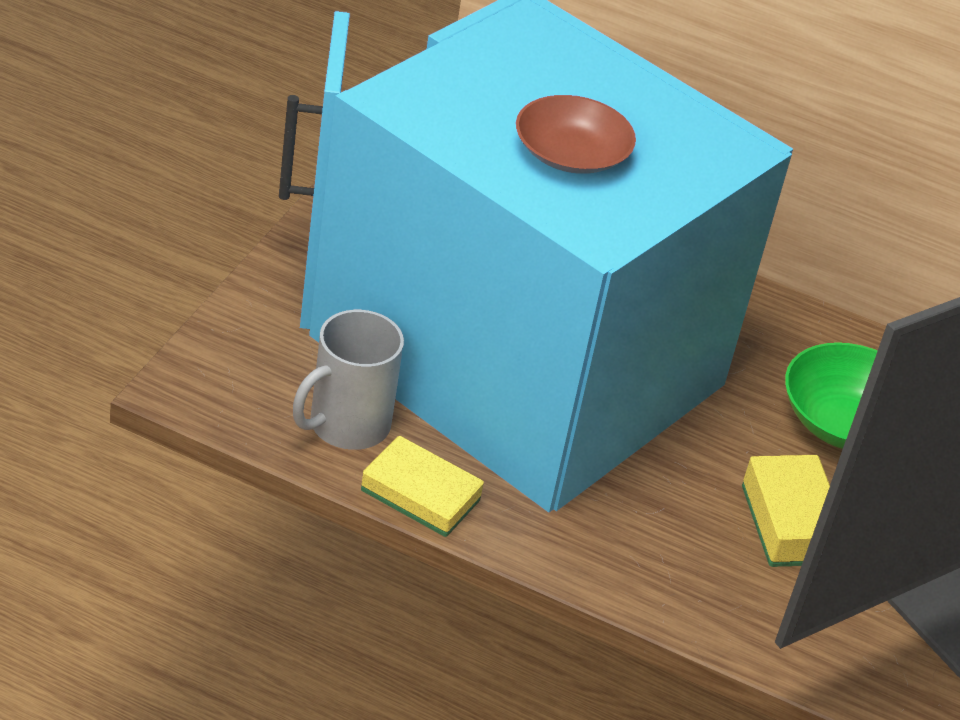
the surface at (x=836, y=598) observed depth - 1.77 m
straight-line distance the bowl at (x=575, y=133) to the sponge at (x=422, y=486) - 0.34 m
the bowl at (x=575, y=133) depth estimate - 1.89 m
estimated depth of the mug at (x=349, y=387) - 1.93 m
